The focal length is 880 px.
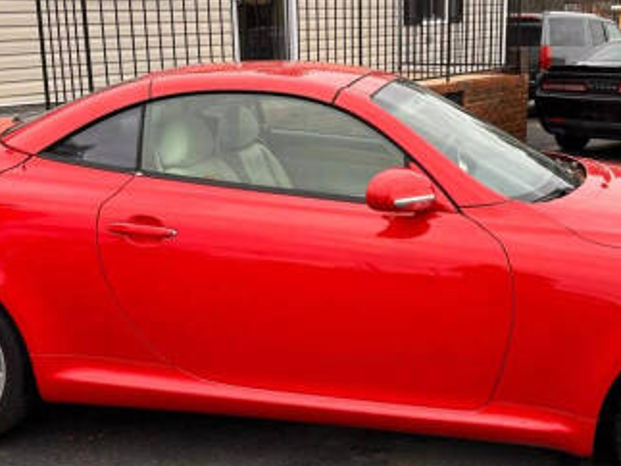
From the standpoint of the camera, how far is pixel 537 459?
130 inches

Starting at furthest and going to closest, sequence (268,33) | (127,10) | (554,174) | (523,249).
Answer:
(268,33) > (127,10) > (554,174) > (523,249)

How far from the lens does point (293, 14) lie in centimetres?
1172

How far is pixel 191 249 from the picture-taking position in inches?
120

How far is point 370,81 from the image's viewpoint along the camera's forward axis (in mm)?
3447

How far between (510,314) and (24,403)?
188cm

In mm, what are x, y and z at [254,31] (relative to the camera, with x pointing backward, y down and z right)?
(-11927, -2698, -738)

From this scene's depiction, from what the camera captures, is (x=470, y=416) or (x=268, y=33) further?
(x=268, y=33)

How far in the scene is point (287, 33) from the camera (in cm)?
1183

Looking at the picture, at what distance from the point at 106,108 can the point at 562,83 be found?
7.65 meters

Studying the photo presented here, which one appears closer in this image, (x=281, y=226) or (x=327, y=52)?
(x=281, y=226)

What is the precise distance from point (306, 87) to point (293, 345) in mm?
948

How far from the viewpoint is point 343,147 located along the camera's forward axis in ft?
10.2

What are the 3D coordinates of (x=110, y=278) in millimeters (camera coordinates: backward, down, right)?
(-3148, 159, -701)

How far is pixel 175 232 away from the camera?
3.06 meters

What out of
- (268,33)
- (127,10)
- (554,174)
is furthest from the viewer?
(268,33)

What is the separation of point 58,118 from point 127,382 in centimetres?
104

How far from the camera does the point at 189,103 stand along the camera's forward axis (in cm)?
331

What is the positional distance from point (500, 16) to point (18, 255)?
925 centimetres

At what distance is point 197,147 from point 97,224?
0.45m

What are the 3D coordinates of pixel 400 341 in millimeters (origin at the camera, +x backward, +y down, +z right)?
(-2914, 362, 302)

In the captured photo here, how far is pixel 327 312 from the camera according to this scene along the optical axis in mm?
2946
